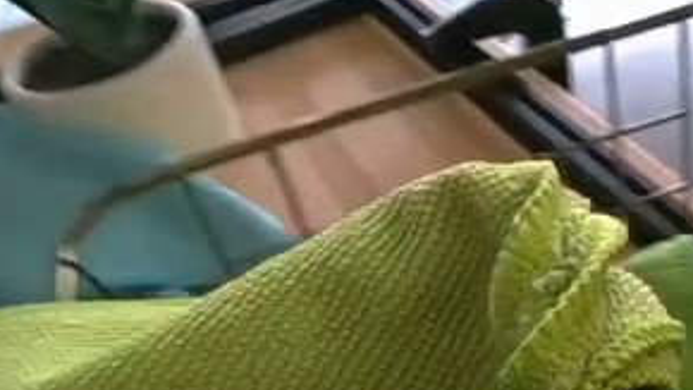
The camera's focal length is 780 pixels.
The estimated distance from the surface at (125,99) to the surface at (608,326) is 331 millimeters.
The z-distance from the camera to the surface at (596,13) is 2163 millimeters.
The vector from the surface at (596,13) to the surface at (201,192) has a length of 2005 millimeters.
When the surface at (608,326) and the surface at (199,202) are compared by camera distance, the farther is the surface at (199,202).
In camera coordinates, the surface at (125,99) has a depth of 391 millimeters.
As far as I can tell, the surface at (431,278) is 128 millimeters from the camera.
